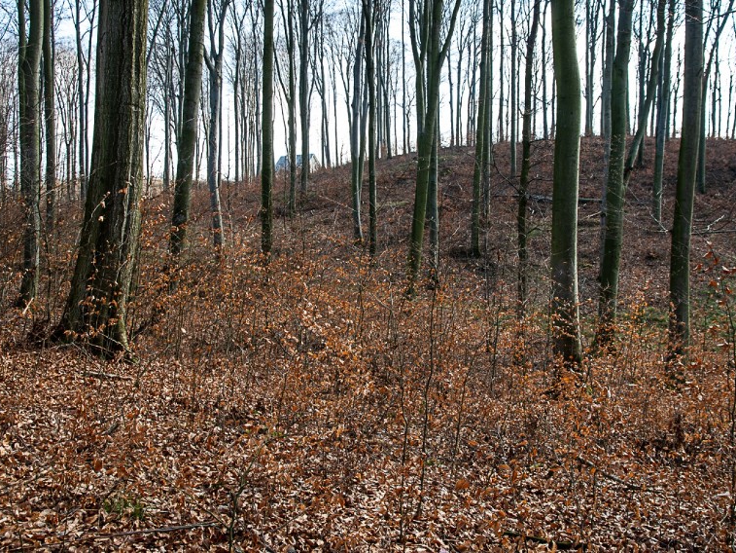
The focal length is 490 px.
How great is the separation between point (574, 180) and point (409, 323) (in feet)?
9.92

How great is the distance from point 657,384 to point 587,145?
19526 millimetres

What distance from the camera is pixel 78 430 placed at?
368cm

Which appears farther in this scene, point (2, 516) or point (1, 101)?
point (1, 101)

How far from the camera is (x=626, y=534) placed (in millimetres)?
3932

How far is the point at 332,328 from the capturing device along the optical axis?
5.04 metres

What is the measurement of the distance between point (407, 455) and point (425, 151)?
325 inches

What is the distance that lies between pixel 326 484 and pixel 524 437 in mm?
2556

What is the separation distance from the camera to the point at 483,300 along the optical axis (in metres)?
9.15

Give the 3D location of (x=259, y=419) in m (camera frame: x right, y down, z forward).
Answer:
(-0.98, 1.28, 4.45)

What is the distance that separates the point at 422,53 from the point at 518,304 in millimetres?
8850

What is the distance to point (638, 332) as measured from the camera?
23.9 ft

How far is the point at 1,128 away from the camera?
6497mm

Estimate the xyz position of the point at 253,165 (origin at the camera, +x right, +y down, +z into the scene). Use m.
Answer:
(-7.72, -7.51, 33.37)

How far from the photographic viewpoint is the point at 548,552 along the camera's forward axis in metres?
3.43

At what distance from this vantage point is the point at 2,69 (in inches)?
857

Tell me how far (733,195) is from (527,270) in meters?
12.4

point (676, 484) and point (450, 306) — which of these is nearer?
point (676, 484)

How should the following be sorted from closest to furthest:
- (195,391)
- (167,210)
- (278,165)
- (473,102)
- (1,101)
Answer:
(195,391)
(167,210)
(1,101)
(473,102)
(278,165)

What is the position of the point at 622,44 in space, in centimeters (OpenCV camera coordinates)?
(438, -398, 828)

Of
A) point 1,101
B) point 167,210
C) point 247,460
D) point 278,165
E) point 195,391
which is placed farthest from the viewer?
point 278,165

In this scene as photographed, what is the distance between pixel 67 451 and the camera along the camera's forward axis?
3286 millimetres
